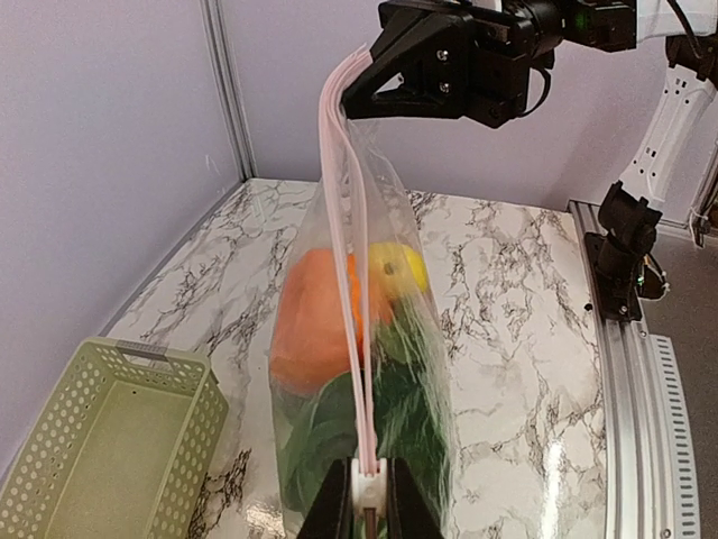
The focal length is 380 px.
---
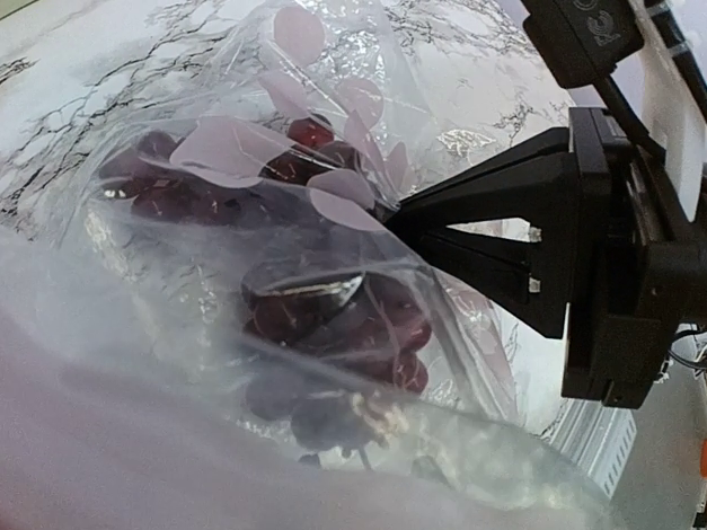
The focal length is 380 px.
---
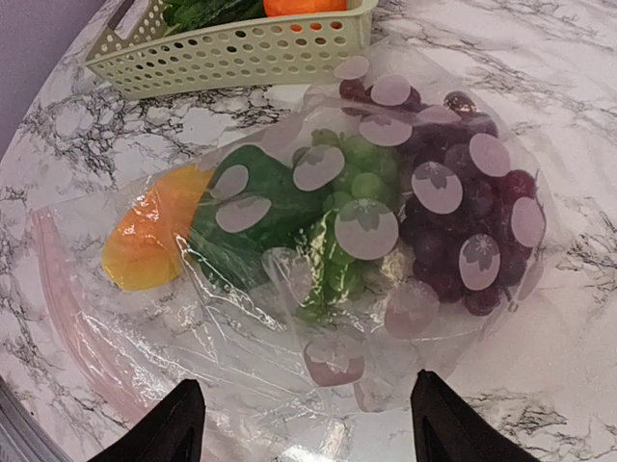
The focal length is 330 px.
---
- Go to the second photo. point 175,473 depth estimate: 12.7 cm
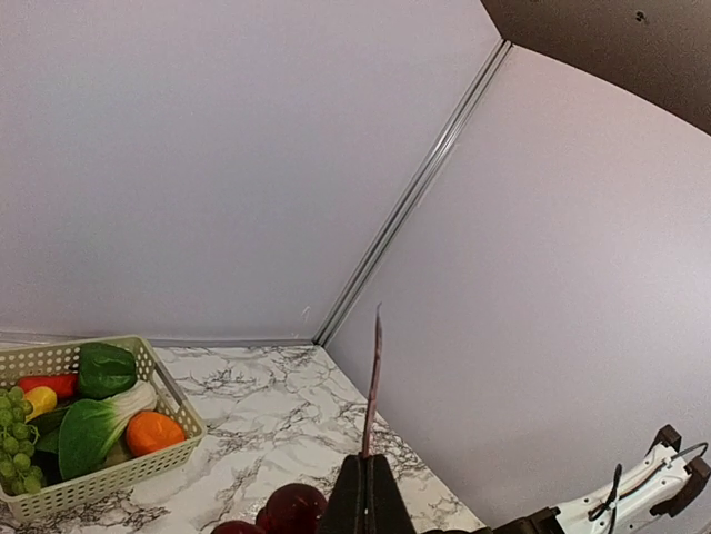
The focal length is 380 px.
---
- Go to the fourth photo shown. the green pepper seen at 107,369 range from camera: 41.3 cm
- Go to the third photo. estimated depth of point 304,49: 23.1 cm
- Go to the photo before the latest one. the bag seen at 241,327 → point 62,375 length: 21.4 cm
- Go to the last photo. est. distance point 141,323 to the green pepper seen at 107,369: 22.8 cm
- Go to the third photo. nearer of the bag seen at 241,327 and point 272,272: Point 272,272
